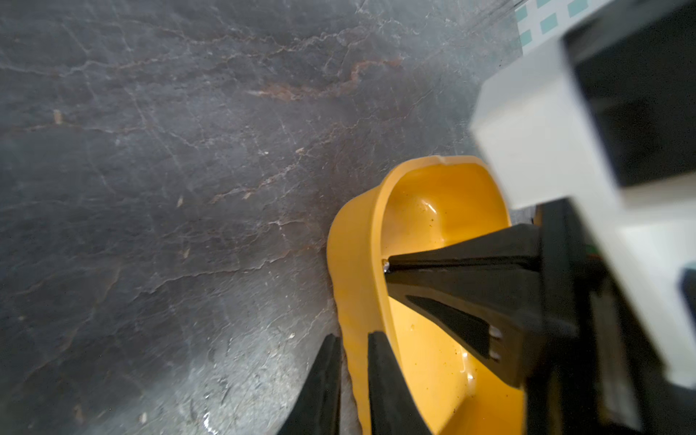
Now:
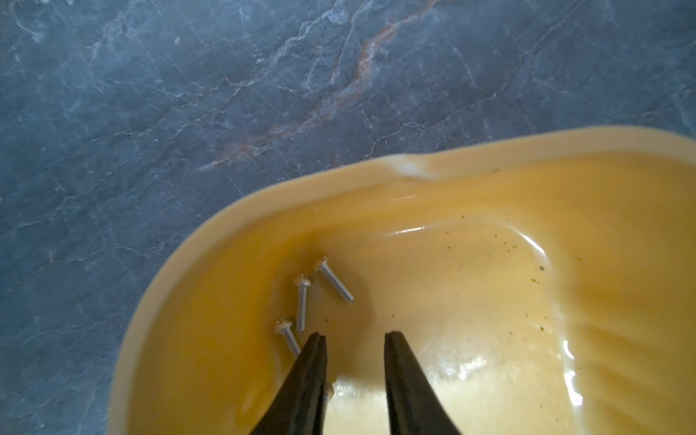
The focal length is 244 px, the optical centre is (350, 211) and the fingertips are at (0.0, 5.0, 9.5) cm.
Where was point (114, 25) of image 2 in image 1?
out of view
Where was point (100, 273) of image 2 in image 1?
[136, 150]
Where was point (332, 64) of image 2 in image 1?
[338, 65]
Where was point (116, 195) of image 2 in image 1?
[162, 83]
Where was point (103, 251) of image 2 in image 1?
[142, 130]
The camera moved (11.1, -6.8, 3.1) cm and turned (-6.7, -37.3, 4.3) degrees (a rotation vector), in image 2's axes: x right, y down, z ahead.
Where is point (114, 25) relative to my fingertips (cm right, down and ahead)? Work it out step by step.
In image 1: out of view, so can't triangulate
Depth by eye ≈ 12.8 cm
Right of the camera ≈ -12.5 cm
Down from the camera ≈ -9.2 cm
Offset = (right, down, depth) − fingertips = (-12.5, -9.2, 12.8) − (0.0, 5.0, 9.5) = (-12.5, -14.2, 3.3) cm
Would closing now pinch that exact spot? no
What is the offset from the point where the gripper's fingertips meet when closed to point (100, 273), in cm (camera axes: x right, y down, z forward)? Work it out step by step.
In image 1: (136, 150)
Lens distortion: small
Without the rotation = (136, 150) rotated by (6.7, 37.3, -4.3) degrees = (327, 145)
Disparity in x = 327 − 100 = 227 px
Pixels from centre = 327 − 350 = -23 px
Depth = (focal length × move right − pixels from centre × move ahead) ÷ disparity = (244 × 11.1 − (-23) × 3.1) ÷ 227 = (2708.4 − (-71.3)) ÷ 227 = 2779.7 ÷ 227 = 12.2 cm
Right of the camera ≈ -12.6 cm
Down from the camera ≈ 2.9 cm
Offset = (right, down, depth) − fingertips = (-12.6, 2.9, 12.2) − (0.0, 5.0, 9.5) = (-12.6, -2.1, 2.7) cm
Would closing now pinch that exact spot? no
